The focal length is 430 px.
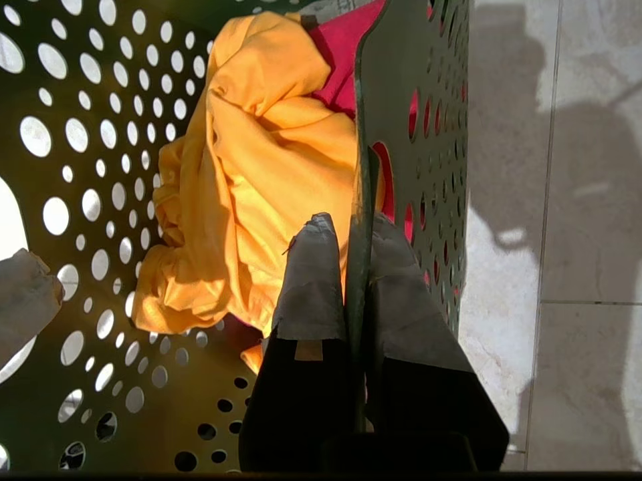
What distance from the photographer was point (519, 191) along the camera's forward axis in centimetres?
46.5

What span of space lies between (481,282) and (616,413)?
22.4 cm

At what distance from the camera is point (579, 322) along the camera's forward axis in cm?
48.5

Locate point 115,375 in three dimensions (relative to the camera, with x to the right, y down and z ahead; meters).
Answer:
(-0.114, 0.074, 0.234)

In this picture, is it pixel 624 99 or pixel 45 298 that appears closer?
pixel 45 298

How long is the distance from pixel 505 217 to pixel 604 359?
0.201 m

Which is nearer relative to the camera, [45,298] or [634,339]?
[45,298]

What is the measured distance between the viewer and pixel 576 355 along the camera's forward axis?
495mm

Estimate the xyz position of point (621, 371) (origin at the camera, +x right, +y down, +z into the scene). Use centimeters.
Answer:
(33.9, 14.8, 49.0)

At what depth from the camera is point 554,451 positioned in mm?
536

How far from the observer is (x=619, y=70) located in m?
0.423

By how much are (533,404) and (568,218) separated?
23.0cm

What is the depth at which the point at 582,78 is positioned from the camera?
430 mm

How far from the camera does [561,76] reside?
43.3cm

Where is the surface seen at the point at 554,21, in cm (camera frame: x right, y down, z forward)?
(22.8, -21.5, 42.4)

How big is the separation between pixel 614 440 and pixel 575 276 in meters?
0.215

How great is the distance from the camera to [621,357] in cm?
48.6

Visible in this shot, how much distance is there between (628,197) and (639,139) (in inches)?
2.29

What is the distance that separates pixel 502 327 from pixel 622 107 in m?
0.258

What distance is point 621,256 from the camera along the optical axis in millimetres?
461
